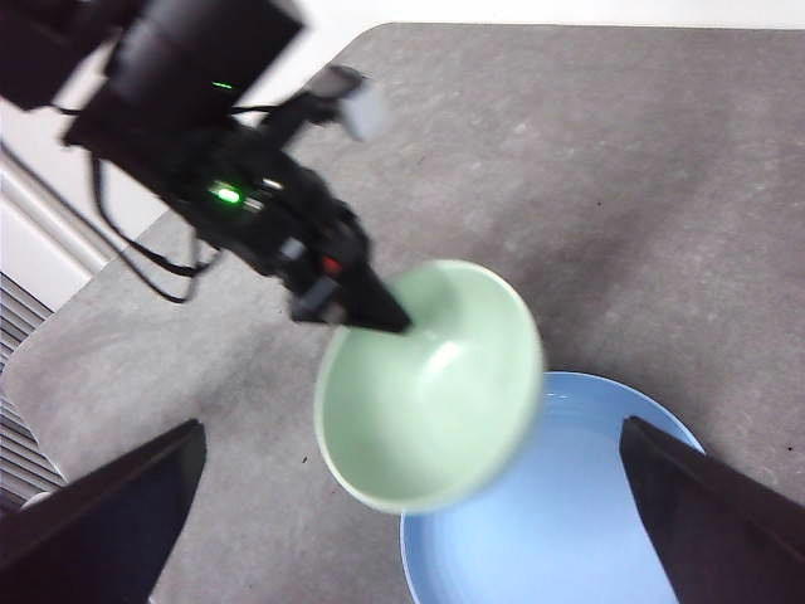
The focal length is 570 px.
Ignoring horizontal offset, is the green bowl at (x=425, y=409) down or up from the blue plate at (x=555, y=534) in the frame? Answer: Up.
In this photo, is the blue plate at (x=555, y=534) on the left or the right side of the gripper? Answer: Right.
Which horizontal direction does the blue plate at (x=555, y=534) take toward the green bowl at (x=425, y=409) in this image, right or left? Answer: Left.
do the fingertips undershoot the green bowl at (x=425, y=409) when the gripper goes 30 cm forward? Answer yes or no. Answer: No.
